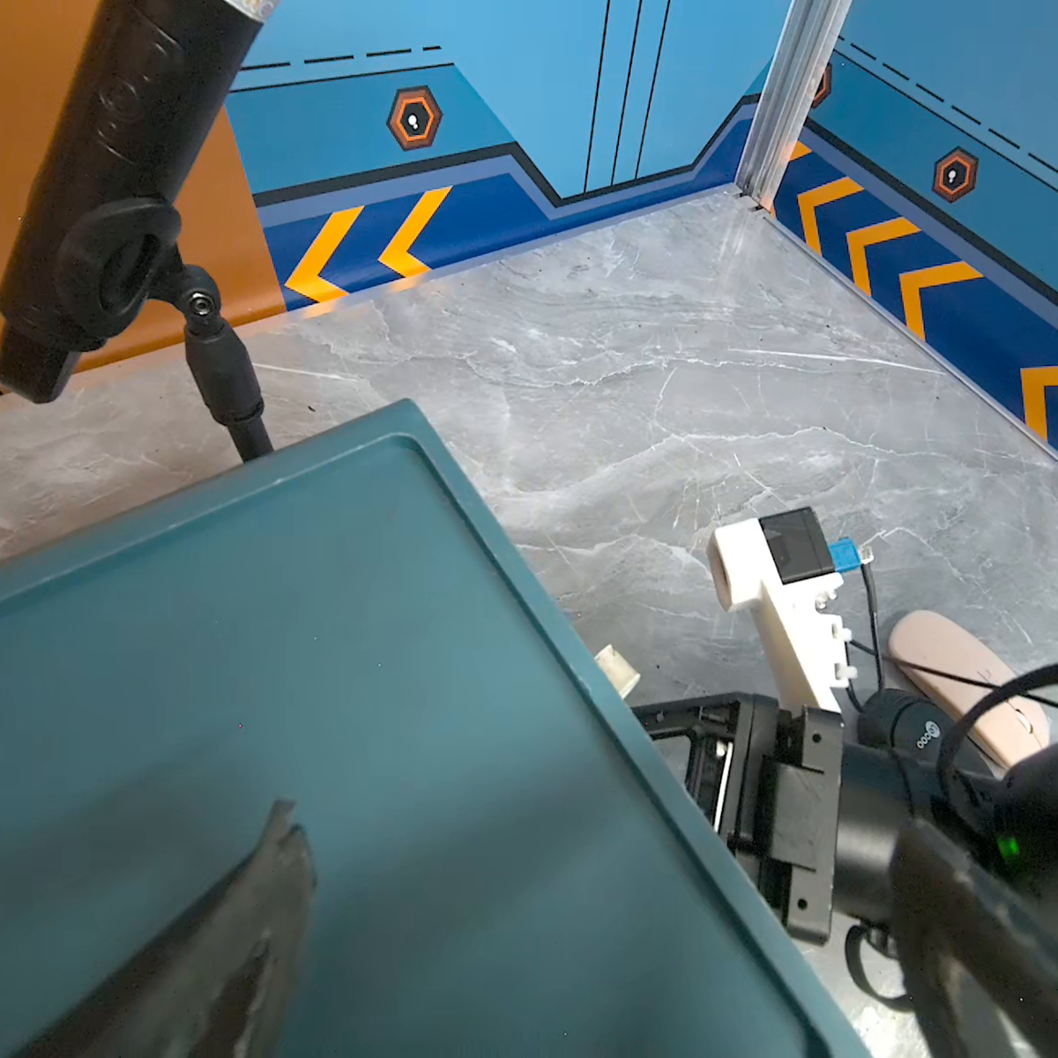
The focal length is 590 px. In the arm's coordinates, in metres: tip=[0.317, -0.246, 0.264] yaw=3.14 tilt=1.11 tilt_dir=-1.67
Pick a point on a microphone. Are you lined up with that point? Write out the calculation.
Microphone: at (93, 258)
Spot straight below the gripper: (585, 876)
Gap right in the picture: about -0.165 m
Gap up in the picture: about 0.165 m
Picture right, in the arm's axes = (cos(yaw), sin(yaw)) = (cos(3.14), sin(3.14)) = (-1.000, 0.002)
Picture up, in the arm's axes = (-sin(yaw), cos(yaw)) = (-0.002, -1.000)
Move = gap right * picture right + gap up * picture up = -0.165 * (-1.000, 0.002) + 0.165 * (-0.002, -1.000) = (0.165, -0.165) m
Goal = tip + move = (0.317, -0.246) + (0.165, -0.165) = (0.482, -0.411) m
Distance to move = sqrt(0.165^2 + (-0.165)^2) = 0.233 m
Lined up (within 0.02 m)? 0.233 >= 0.02, so no
